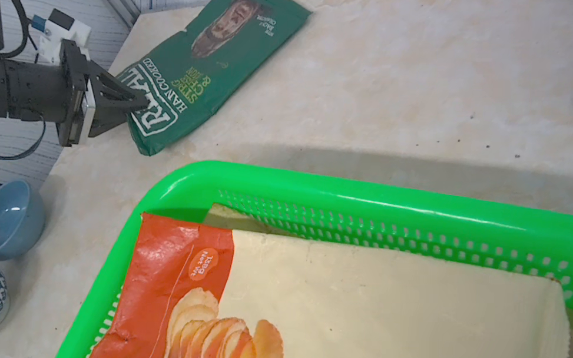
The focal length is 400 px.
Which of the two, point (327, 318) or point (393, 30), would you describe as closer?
point (327, 318)

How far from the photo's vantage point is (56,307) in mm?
447

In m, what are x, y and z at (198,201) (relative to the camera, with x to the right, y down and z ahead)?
(-0.078, 0.020, 0.340)

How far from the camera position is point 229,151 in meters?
0.46

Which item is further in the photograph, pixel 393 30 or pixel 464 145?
pixel 393 30

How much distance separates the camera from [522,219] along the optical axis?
0.689 ft

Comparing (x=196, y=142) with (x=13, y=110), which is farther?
(x=196, y=142)

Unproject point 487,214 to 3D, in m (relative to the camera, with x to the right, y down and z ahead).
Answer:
(0.106, 0.019, 0.218)

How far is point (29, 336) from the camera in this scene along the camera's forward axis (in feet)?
1.44

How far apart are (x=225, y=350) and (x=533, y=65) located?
0.33m

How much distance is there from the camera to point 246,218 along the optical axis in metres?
0.32

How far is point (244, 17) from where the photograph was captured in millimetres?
561

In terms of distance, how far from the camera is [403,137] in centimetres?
37.8

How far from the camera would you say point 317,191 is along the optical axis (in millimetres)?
272

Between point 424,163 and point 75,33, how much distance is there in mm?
395

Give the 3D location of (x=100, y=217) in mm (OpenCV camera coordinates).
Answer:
(-242, 48, 495)

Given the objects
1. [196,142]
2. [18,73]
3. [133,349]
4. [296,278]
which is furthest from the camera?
[196,142]

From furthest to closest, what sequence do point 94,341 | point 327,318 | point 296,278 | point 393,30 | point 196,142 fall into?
point 196,142 → point 393,30 → point 94,341 → point 296,278 → point 327,318

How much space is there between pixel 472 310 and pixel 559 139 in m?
0.19

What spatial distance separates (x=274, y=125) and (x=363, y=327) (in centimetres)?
28.0

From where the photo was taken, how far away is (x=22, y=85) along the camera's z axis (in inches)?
15.47

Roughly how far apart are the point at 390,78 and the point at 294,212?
19.5 cm

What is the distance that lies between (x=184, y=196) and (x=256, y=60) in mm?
235
